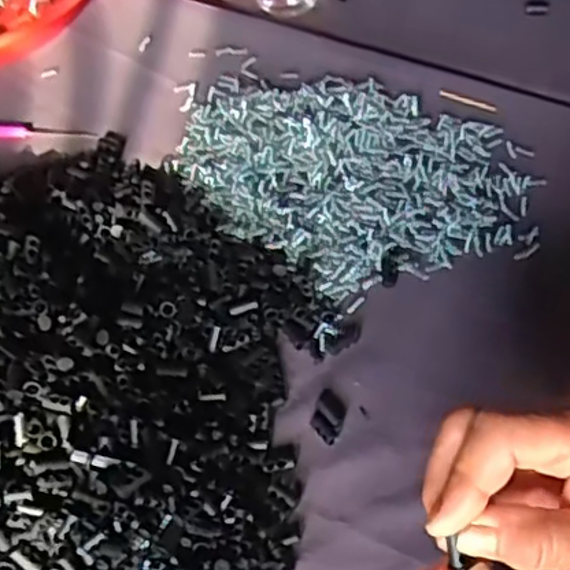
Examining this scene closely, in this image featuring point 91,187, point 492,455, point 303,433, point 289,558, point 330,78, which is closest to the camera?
point 492,455

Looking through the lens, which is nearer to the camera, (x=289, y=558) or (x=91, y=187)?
(x=289, y=558)

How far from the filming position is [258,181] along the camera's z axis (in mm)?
571

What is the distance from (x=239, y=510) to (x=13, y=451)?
0.126 meters

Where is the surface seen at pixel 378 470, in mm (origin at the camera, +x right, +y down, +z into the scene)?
(53, 106, 430)

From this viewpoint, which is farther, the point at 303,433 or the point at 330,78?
the point at 330,78

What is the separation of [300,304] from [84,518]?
190 mm

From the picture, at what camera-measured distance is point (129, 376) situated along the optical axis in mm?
441

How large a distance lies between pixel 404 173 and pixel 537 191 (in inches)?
3.71

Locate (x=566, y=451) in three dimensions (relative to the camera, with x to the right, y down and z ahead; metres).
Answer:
(0.098, 0.058, 0.262)

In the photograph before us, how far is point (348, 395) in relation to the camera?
0.462 m

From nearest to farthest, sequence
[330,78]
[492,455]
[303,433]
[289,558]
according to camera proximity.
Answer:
[492,455], [289,558], [303,433], [330,78]

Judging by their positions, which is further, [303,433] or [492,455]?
[303,433]

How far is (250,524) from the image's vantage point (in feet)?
1.323

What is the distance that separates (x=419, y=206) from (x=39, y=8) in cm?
39.9

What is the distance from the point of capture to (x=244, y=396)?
0.459 m

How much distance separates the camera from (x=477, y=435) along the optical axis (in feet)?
0.873

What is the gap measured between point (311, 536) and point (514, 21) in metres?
0.489

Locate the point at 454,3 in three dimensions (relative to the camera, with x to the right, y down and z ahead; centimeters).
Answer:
(15.0, -24.3, 72.2)

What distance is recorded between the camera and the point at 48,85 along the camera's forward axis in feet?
2.216

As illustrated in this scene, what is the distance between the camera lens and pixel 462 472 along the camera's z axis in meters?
0.268

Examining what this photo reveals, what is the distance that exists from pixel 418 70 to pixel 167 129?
20.5cm

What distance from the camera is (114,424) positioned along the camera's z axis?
1.353ft
